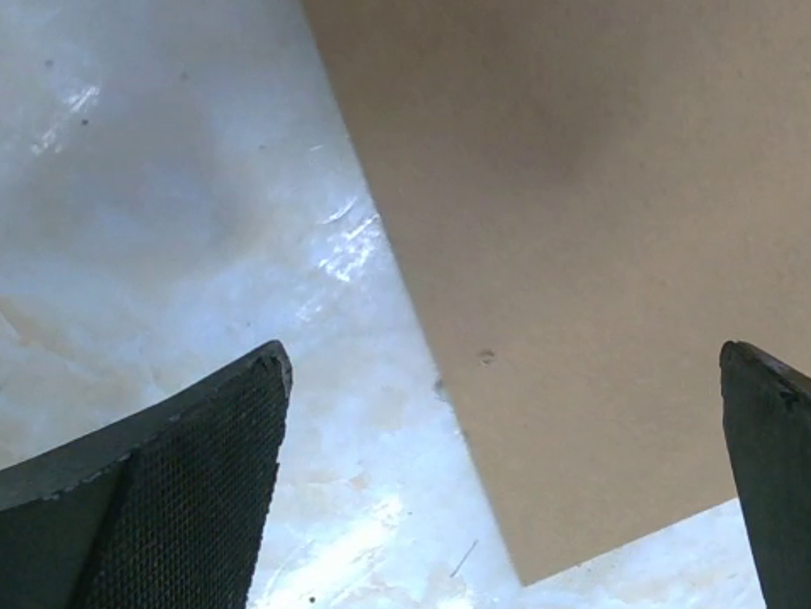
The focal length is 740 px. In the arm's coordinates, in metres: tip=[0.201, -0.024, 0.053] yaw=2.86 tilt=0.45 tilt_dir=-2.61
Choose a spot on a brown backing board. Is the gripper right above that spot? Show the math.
Brown backing board: at (781, 104)
Where the gripper would land: (453, 261)
Error right in the picture ≈ 0.087 m
Error up in the picture ≈ 0.033 m
Picture right, in the arm's axes = (cos(yaw), sin(yaw)) = (cos(2.86), sin(2.86)) = (-0.961, 0.278)
Picture up, in the arm's axes = (-sin(yaw), cos(yaw)) = (-0.278, -0.961)
Move = error right · picture right + error up · picture up = 0.087 · (-0.961, 0.278) + 0.033 · (-0.278, -0.961) = (-0.093, -0.008) m
Goal = tip + move = (0.201, -0.024) + (-0.093, -0.008) = (0.108, -0.032) m
Length of the move = √((-0.093)² + (-0.008)²) = 0.093 m
Lined up (within 0.02 m)? 0.093 ≥ 0.02, so no
